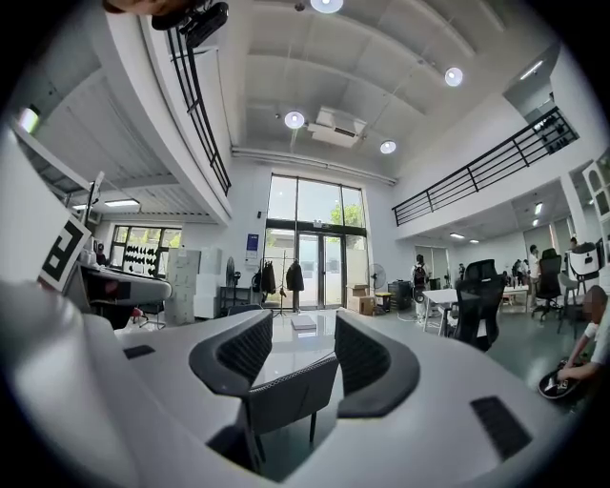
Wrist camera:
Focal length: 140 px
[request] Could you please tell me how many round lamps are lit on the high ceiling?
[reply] Four round lamps.
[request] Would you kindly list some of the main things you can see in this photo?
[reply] There are glass doors, black railings, office chairs, desks, fans, cardboard boxes, hanging dark clothes, ceiling lamps and a few people.
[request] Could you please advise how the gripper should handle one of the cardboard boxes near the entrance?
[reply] Grip it gently by opposite sides and keep it level, so the cardboard isn't crushed.
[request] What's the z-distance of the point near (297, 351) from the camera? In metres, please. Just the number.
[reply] 0.63
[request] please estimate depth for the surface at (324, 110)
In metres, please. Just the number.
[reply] 3.11
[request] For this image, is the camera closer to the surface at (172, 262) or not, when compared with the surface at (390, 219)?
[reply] Yes
